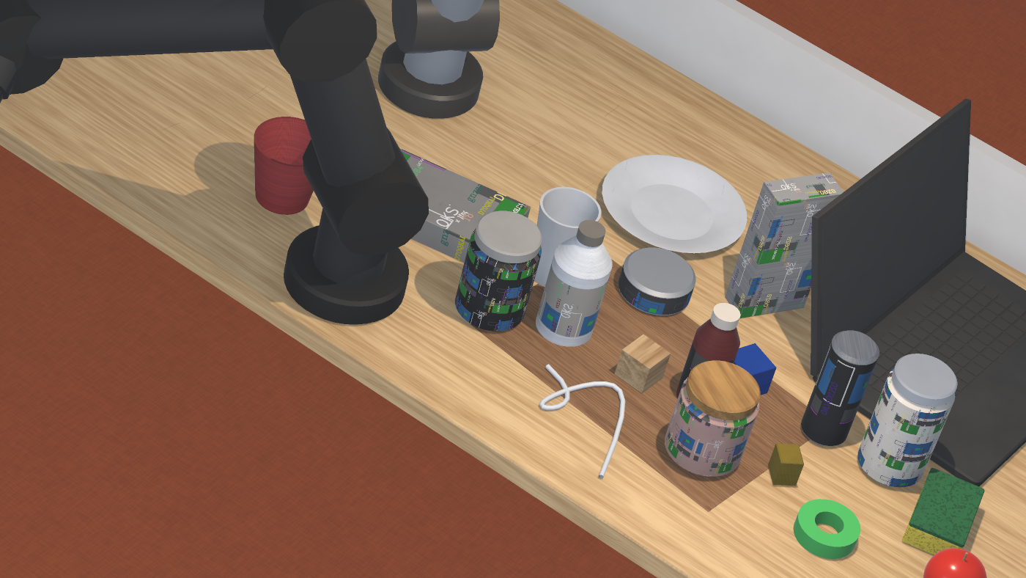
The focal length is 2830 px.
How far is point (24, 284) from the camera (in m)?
4.060
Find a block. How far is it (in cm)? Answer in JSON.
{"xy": [785, 464], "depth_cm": 303.3}
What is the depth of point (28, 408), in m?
3.880
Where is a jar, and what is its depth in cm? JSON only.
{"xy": [907, 420], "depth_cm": 301.9}
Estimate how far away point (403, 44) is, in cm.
336.6
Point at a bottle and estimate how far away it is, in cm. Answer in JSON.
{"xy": [575, 287], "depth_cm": 309.4}
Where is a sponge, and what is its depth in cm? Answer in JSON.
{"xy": [943, 513], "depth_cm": 302.8}
